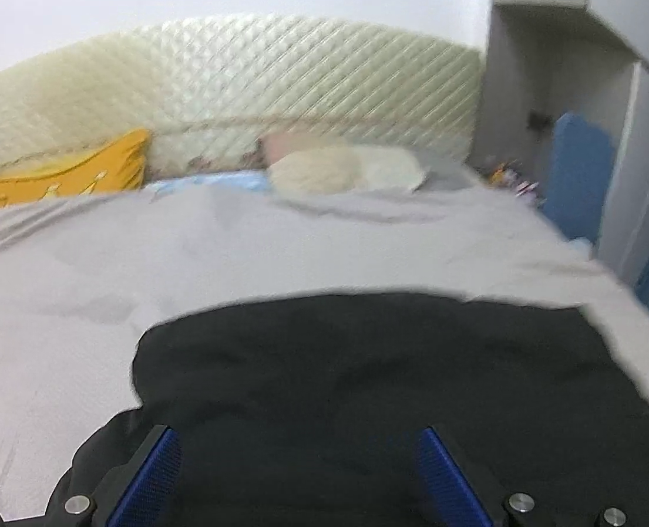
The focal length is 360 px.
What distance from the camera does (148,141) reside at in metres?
0.975

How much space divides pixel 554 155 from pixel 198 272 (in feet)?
3.363

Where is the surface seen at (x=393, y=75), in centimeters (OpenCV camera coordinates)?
(23.2, -63.3, 107.3)

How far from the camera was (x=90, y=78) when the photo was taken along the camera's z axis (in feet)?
2.720

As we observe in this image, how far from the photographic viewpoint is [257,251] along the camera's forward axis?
58.5cm

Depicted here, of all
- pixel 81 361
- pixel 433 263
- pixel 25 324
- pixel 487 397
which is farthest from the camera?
pixel 433 263

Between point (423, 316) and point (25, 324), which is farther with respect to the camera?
point (25, 324)

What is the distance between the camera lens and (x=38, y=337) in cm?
37.0

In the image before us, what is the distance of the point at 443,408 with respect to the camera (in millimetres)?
177

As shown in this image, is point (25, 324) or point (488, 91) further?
point (488, 91)

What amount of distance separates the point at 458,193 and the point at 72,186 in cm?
100.7

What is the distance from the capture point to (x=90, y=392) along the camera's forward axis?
307mm

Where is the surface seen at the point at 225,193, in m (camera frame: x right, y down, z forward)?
(-0.202, -0.150, 0.730)

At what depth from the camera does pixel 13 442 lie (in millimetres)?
232

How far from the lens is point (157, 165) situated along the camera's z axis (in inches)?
40.11

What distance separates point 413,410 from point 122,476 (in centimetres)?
14.8

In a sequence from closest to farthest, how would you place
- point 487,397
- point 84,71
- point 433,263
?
point 487,397 → point 433,263 → point 84,71

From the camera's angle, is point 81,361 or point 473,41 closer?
point 81,361

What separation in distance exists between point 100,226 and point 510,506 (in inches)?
30.29

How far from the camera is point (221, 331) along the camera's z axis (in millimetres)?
231

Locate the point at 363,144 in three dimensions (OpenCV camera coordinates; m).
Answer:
(0.128, -0.388, 1.119)

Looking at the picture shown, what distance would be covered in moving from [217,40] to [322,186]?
1.925 feet

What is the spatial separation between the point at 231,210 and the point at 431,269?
38.5 centimetres
